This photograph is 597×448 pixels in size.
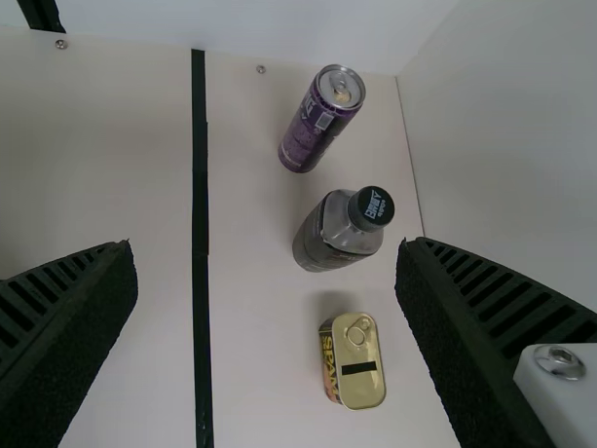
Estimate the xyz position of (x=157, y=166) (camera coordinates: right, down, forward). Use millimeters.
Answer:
(-172, -70, 463)

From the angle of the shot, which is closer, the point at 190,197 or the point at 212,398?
the point at 212,398

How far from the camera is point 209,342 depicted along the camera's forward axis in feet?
1.382

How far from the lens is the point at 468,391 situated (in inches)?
2.83

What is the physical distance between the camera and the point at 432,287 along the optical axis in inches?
3.54

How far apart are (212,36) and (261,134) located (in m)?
0.147

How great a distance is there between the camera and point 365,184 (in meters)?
0.545

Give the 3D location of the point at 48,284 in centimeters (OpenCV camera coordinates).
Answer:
(-5.7, 1.4, 8.6)

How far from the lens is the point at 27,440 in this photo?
0.212ft

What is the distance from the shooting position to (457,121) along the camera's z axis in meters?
0.493

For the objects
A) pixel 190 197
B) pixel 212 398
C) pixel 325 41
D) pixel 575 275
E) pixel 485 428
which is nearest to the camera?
pixel 485 428

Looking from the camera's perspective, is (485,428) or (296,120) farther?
(296,120)

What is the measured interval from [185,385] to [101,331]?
348mm

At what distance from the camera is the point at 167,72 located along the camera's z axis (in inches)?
19.87

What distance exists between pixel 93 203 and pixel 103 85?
0.516 ft

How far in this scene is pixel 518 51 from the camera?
405 mm

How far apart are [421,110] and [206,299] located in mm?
401
